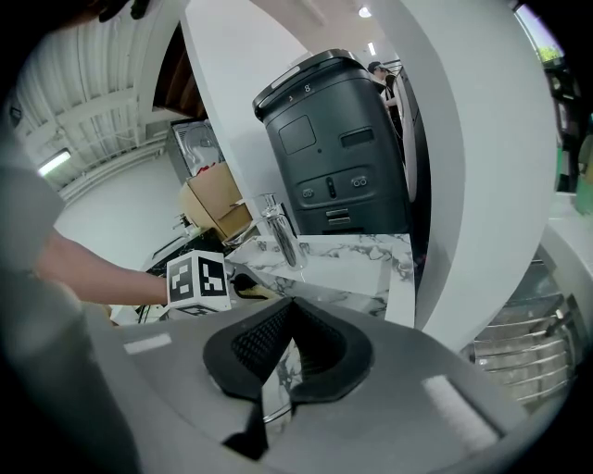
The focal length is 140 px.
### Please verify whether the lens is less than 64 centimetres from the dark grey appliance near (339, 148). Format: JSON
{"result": true}

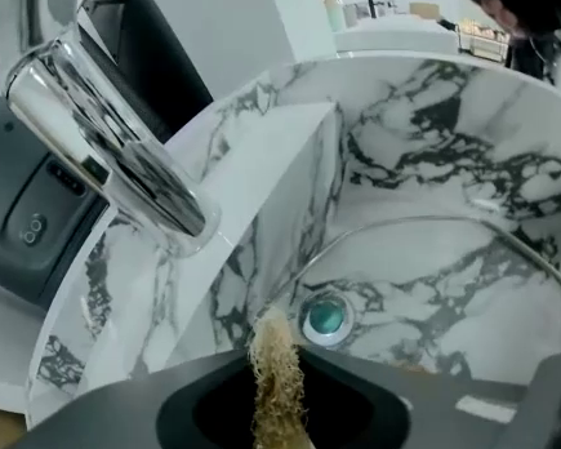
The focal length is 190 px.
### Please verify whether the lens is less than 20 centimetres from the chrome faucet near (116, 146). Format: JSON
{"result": true}

